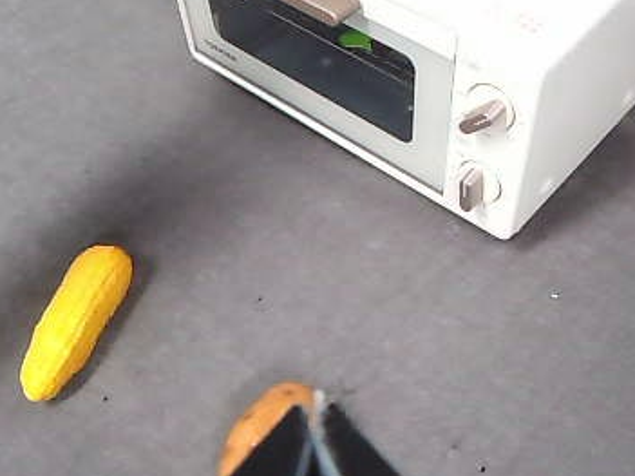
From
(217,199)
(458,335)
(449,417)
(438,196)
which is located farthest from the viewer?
(217,199)

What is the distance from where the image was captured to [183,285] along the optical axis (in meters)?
0.66

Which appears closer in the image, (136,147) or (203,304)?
(203,304)

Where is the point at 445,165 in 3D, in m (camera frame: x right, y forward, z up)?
(0.098, 0.627, 0.055)

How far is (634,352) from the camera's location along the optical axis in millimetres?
601

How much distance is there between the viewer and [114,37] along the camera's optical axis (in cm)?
84.9

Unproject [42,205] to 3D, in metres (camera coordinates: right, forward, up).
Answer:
(-0.241, 0.718, 0.028)

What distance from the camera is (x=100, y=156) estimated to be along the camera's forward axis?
75.0 cm

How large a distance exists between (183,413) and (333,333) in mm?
127

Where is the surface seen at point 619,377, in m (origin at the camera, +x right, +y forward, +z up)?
(0.219, 0.589, -0.101)

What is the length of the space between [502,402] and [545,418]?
0.03 m

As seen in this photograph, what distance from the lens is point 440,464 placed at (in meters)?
0.56

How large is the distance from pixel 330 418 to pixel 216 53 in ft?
2.19

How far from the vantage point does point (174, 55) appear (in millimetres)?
827

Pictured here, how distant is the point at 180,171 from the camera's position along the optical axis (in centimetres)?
73.3

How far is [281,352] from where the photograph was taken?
24.31 inches

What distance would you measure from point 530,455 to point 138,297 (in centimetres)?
32.3

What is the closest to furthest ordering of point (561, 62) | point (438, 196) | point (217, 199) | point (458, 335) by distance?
point (561, 62) < point (458, 335) < point (438, 196) < point (217, 199)

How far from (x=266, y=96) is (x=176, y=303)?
0.21 m

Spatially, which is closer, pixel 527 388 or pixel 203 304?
pixel 527 388

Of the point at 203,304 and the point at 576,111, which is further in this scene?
the point at 203,304

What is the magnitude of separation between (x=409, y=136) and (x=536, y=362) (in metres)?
0.20

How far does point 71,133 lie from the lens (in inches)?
30.30
